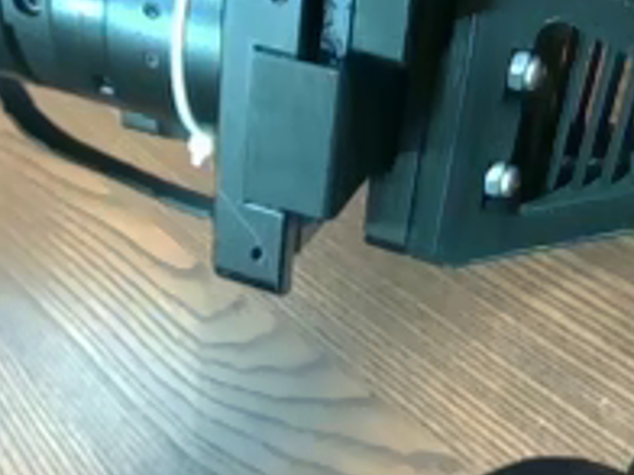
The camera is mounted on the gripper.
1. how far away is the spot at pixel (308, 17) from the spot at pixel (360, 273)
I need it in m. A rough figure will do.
0.26 m.
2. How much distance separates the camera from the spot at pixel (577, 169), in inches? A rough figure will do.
7 in.
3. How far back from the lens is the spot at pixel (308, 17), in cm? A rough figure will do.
16 cm.
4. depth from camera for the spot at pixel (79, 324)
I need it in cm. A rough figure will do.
57 cm.
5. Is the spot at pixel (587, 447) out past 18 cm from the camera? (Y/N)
Y.
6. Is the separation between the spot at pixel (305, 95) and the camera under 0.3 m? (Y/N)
Y.
